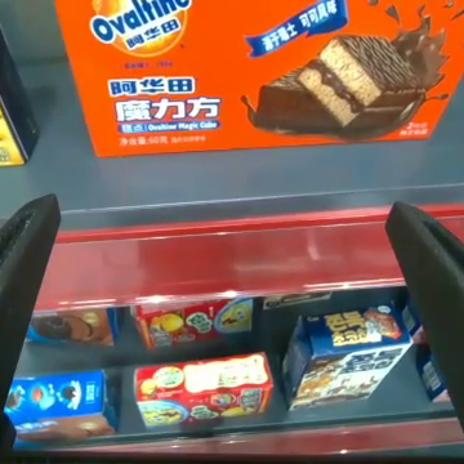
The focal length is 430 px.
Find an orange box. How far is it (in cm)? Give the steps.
Position in the image: (279, 71)
Opposite edges: (75, 78), (462, 78)
Size in pixels = 462 - 75 = 387 px
Actual size ~ 20.8 cm
Depth = focal length * actual size / size in pixels = 430 * 20.8 / 387 = 23.1 cm
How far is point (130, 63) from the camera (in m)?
0.214
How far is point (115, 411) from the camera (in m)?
0.506
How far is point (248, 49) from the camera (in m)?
0.213
